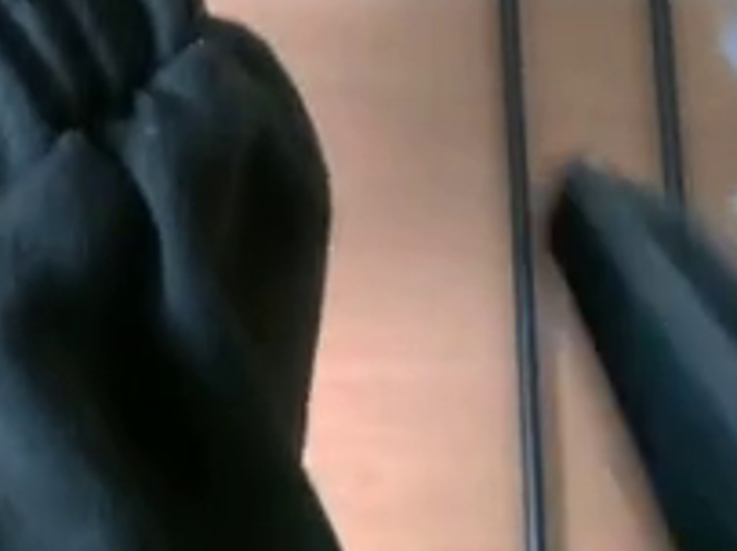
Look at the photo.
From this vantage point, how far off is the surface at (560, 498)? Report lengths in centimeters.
approx. 120.3 centimeters
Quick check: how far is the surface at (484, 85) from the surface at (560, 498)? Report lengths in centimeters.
approx. 41.8 centimeters
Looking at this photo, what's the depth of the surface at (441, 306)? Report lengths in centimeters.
approx. 120.7 centimeters
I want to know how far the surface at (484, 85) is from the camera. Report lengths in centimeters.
approx. 124.8 centimeters
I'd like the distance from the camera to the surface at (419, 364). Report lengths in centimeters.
approx. 119.4 centimeters
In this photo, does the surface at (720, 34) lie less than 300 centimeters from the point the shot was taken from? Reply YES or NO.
YES
